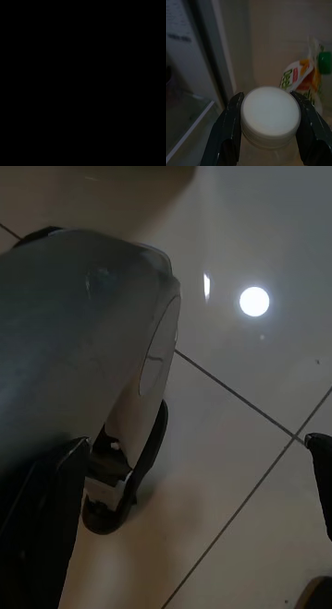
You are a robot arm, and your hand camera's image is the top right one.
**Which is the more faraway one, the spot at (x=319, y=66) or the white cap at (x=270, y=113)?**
spot at (x=319, y=66)

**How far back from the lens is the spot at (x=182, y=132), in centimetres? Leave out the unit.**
40

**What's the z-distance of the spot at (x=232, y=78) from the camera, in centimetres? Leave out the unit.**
31

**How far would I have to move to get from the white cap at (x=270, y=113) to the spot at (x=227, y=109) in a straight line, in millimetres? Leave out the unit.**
25

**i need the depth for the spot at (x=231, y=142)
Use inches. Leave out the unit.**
3

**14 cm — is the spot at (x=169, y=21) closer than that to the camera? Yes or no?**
no

